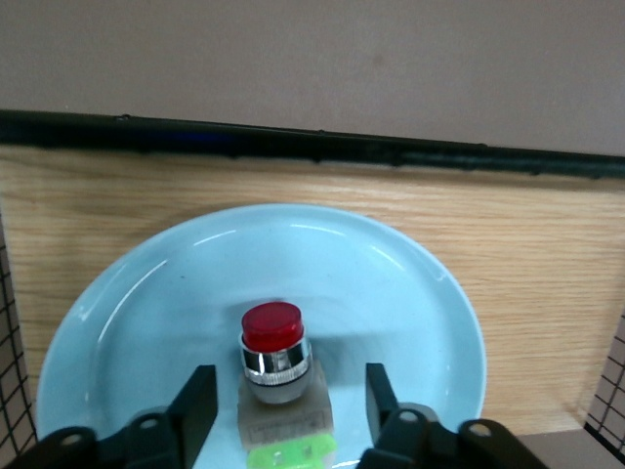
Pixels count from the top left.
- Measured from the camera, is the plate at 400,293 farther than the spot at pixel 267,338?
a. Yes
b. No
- a.
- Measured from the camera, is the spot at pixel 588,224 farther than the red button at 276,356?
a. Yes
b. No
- a.
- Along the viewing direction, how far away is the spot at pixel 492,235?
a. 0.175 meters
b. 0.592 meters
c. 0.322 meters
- a.
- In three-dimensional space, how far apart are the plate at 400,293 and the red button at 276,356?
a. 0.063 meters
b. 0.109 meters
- a.
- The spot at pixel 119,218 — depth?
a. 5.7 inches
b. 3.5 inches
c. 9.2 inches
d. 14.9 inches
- a.
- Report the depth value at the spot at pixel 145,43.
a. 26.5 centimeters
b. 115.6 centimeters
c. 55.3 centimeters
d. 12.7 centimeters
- a.
